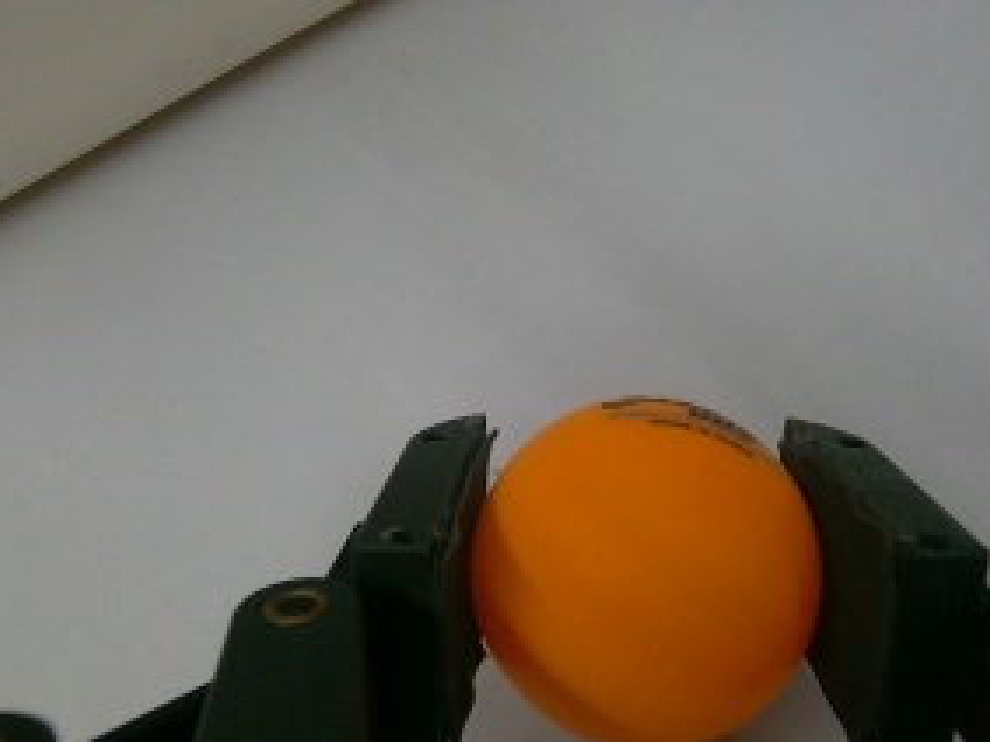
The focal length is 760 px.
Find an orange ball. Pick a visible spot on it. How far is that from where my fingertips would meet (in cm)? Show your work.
Where the fingertips would meet: at (618, 464), depth: about 11.2 cm
Orange ball: at (648, 575), depth: about 6.5 cm
Forward = object depth - fingertip depth = 6.5 - 11.2 = -4.7 cm
Right of the fingertips: about -0.1 cm
Down from the fingertips: about 0.7 cm
Distance = sqrt(forward^2 + right^2 + down^2) = sqrt((-4.7)^2 + (-0.1)^2 + 0.7^2) = 4.8 cm
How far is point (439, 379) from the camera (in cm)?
14.5
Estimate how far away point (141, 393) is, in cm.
15.1
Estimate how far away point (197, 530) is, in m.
0.135
